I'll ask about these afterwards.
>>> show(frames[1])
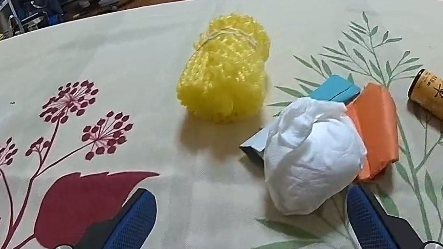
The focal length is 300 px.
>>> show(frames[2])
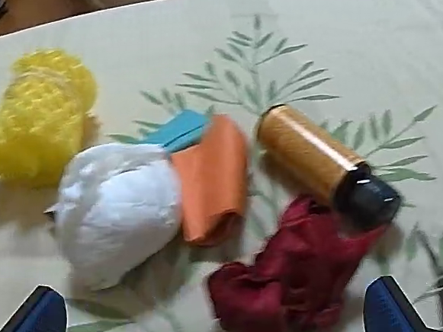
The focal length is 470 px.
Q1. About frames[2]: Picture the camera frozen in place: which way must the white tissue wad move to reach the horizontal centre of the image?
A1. Right

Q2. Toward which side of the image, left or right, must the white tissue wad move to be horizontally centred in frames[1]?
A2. Left

